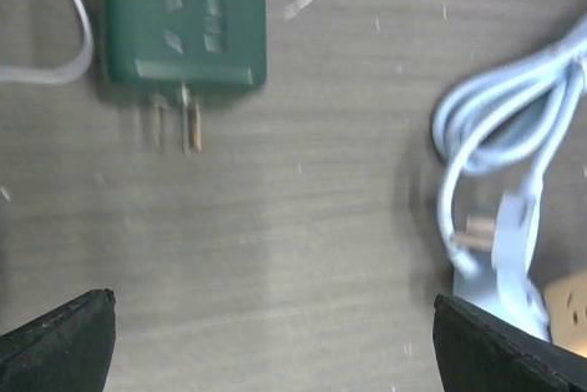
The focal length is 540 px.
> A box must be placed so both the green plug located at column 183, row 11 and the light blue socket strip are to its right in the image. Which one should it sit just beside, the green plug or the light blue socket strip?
the green plug
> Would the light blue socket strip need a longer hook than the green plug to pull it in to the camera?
yes
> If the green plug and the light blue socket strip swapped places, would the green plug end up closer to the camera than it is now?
no
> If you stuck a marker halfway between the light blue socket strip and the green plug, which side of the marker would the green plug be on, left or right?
left
